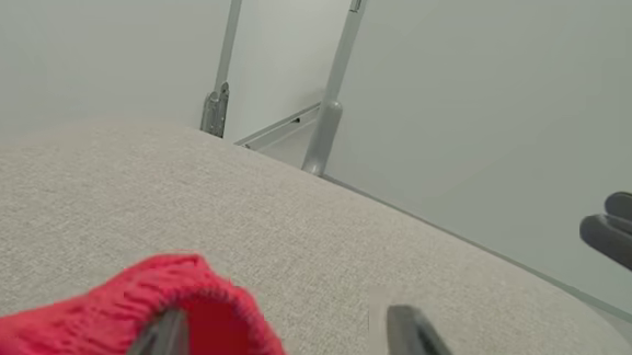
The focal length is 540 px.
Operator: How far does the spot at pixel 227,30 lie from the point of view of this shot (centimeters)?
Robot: approx. 108.9cm
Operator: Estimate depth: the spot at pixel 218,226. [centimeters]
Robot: approx. 35.0cm
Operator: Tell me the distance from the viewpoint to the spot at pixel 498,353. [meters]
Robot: approx. 0.313m
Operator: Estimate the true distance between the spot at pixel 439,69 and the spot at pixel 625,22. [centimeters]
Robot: approx. 31.1cm
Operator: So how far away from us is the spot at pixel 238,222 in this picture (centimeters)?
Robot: approx. 36.4cm
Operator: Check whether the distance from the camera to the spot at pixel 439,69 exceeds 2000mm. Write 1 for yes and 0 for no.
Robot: 0
